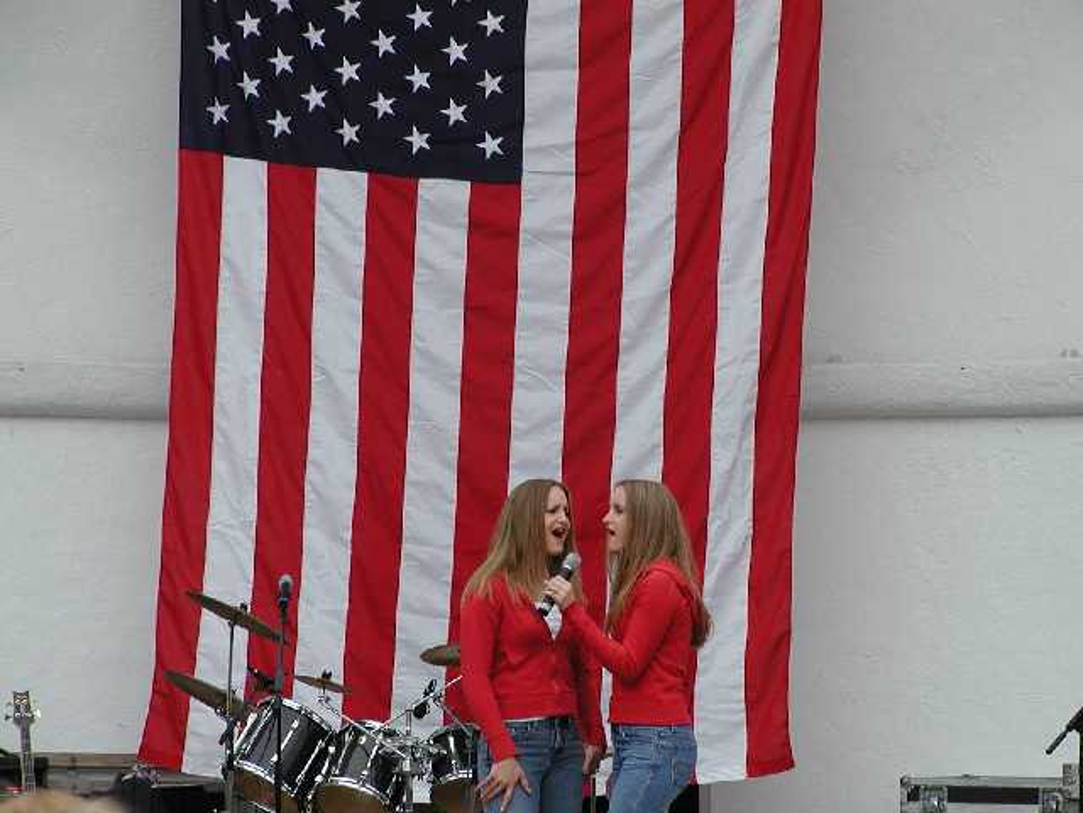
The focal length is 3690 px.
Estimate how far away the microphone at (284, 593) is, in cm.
1421.9
